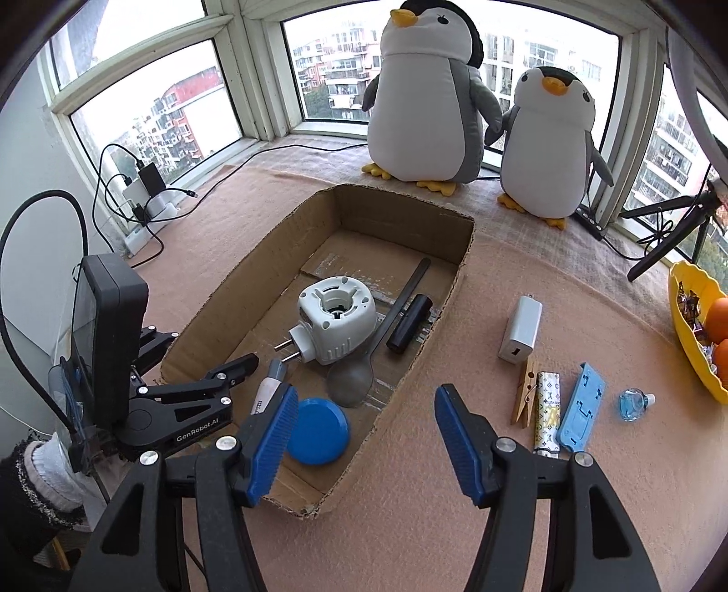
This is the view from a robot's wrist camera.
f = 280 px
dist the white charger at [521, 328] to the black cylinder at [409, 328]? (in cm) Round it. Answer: About 9 cm
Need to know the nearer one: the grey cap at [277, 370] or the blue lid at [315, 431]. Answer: The blue lid
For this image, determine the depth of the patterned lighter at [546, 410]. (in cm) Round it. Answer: About 18 cm
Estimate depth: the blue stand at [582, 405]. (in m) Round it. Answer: About 0.17 m
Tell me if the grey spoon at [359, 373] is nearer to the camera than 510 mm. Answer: Yes
